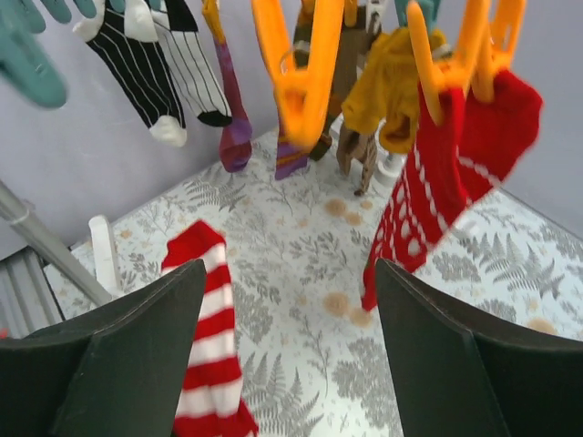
If a laser pointer held at the red-and-white sock at (x=211, y=410) put its dot on the orange clip at (x=442, y=75), in which direction across the image was it shining, left or right?
right
Before grasping, the arm should get the orange clip at (x=442, y=75) into the image centre. Should the camera yaw right or left?
right
If the image is covered over from the bottom upward, is the orange clip at (x=442, y=75) hidden before the red-and-white sock at (x=211, y=410)?
no
